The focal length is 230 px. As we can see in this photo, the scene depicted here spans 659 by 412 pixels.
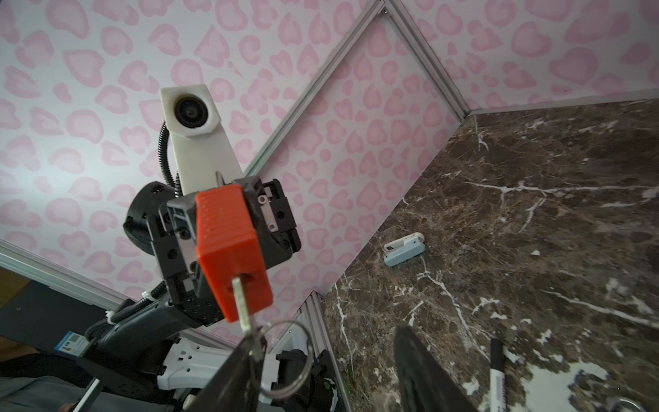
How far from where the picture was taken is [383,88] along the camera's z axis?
674 millimetres

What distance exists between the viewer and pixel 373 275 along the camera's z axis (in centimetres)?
61.1

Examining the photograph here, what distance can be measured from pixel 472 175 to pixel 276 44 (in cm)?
56.8

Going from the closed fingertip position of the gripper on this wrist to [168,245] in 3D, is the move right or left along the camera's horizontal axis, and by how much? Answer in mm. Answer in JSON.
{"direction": "left", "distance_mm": 113}

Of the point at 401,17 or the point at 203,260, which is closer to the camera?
the point at 203,260

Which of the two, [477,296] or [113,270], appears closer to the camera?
[477,296]

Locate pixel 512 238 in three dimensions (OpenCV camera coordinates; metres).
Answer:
(0.320, 0.052, 0.400)

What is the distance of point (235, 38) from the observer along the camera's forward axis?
559 mm

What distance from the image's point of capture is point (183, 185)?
0.183 metres

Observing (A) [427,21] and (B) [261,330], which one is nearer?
(B) [261,330]

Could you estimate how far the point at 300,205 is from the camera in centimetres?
70.6

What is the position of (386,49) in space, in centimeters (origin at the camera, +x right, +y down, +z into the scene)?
(16.4, -41.2, 64.7)

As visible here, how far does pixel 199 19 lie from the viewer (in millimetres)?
532

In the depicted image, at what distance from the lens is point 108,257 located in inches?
23.82

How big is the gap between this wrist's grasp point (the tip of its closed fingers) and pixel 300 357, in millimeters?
435

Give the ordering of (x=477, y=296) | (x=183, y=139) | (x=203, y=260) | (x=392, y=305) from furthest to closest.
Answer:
(x=392, y=305) → (x=477, y=296) → (x=183, y=139) → (x=203, y=260)

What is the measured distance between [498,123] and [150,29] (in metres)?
0.844

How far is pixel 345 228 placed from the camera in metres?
0.762

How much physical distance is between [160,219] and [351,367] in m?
0.491

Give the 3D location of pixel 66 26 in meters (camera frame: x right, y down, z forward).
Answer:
(-0.546, -0.351, 0.482)

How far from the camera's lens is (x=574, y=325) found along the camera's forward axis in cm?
28.8

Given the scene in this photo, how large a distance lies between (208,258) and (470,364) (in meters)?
0.422

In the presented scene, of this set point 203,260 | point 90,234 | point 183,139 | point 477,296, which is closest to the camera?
point 203,260

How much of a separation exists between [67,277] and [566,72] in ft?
3.934

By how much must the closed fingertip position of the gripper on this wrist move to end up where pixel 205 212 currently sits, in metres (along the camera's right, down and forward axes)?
(-0.051, -0.048, 0.003)

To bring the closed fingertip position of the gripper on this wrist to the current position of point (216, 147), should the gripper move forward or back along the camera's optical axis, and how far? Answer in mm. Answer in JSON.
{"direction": "forward", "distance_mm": 91}

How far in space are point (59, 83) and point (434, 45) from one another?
35.25 inches
